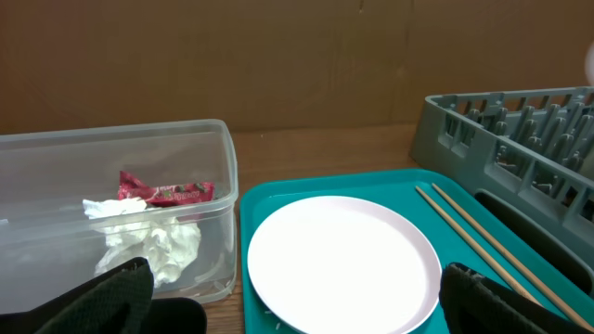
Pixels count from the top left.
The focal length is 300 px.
(1) How far to the side of the end effector does the red sauce packet lie? In mm, please. A rough figure will do. Just the number. Positive means right.
Solution: -152
(2) how far forward along the tool axis is the red sauce packet relative to the finger tips
In mm, please. A rough figure will do. Just the number.
Solution: 222
(3) Which way must you shift to be aligned with the plate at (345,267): left or right?
Solution: right
(4) depth from camera for the plate
In mm, please. A rough figure will do. Just the number.
Solution: 302
